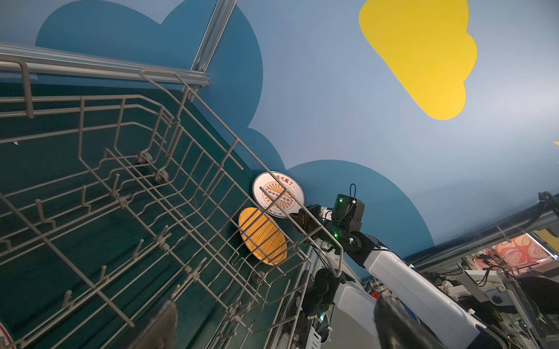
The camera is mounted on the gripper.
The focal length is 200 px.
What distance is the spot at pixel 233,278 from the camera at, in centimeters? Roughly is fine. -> 39 centimeters
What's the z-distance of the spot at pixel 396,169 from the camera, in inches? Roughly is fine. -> 24 inches
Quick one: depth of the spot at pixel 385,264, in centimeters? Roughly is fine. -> 40 centimeters
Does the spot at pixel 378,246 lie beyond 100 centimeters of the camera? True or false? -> false
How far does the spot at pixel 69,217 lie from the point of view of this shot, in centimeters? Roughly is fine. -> 32 centimeters
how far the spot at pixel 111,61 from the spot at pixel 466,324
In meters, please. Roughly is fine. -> 0.86 meters
